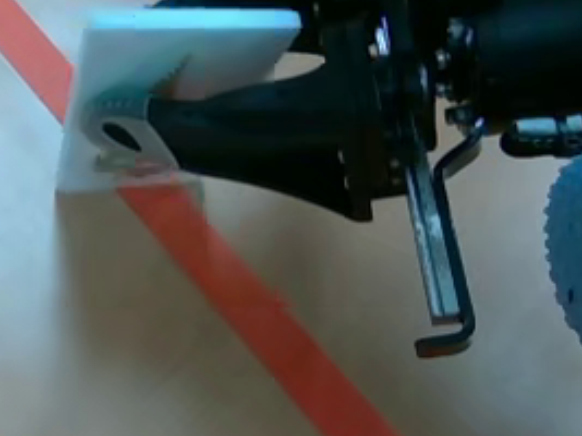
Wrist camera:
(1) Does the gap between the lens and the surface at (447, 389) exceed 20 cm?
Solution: yes
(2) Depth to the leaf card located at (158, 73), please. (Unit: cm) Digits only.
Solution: 24.0
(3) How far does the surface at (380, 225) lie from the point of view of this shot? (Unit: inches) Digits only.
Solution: 12.8
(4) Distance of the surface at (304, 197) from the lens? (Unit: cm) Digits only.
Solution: 24.7
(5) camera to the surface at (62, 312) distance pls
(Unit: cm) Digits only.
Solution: 28.0
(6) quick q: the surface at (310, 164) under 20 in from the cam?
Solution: yes
